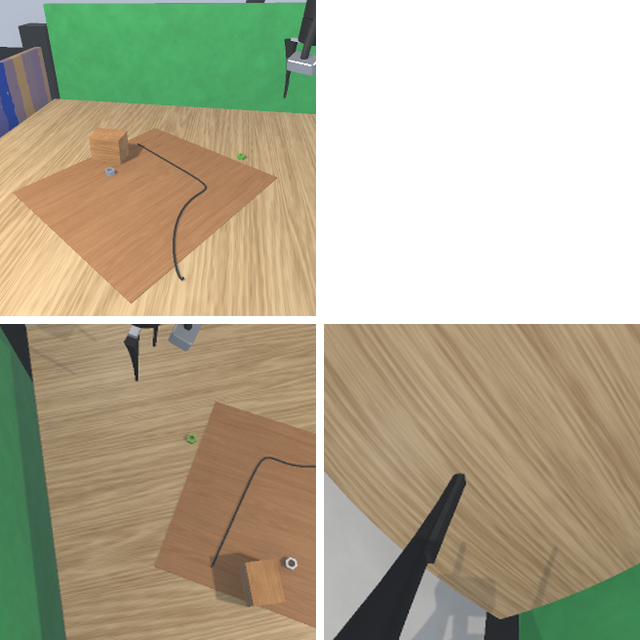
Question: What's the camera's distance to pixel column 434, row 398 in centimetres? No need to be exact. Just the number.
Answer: 21

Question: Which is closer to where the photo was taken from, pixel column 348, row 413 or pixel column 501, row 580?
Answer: pixel column 348, row 413

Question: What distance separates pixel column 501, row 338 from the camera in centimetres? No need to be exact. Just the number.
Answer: 18

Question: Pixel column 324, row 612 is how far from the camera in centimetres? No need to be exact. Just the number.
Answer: 24

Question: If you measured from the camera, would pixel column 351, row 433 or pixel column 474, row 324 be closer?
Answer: pixel column 474, row 324

